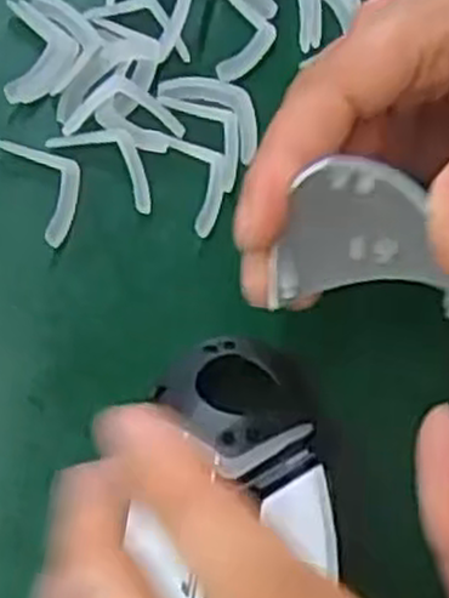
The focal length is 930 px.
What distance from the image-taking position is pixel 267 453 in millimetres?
283

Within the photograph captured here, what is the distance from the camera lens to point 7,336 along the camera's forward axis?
0.320m

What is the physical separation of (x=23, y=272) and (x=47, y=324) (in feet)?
0.069

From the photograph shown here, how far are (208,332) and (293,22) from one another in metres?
0.144

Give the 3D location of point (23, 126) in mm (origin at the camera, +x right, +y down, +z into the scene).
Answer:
(-77, -66, 346)

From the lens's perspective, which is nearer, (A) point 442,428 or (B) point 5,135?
(A) point 442,428

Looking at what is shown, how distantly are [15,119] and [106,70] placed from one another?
0.134 feet

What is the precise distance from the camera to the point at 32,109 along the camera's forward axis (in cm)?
34.8

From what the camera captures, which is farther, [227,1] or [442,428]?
[227,1]

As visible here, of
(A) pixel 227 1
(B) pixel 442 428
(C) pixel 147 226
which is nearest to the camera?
(B) pixel 442 428

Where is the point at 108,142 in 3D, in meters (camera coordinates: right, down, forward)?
(-0.044, -0.060, 0.347)

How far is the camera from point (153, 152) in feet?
1.149

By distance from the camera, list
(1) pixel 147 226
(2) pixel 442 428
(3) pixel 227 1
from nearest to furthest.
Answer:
(2) pixel 442 428 → (1) pixel 147 226 → (3) pixel 227 1

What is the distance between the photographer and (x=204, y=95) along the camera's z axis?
36.0cm

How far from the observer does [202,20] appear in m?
0.375

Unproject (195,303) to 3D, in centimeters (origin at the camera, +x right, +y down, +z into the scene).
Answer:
(-1.0, 0.1, 33.2)

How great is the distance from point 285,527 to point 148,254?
0.361ft

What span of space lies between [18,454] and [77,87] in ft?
0.462

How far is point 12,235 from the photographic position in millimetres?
329

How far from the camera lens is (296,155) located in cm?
25.3

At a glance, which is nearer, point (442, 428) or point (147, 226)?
point (442, 428)

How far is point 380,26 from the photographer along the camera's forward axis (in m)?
0.266

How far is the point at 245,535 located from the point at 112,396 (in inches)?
5.05
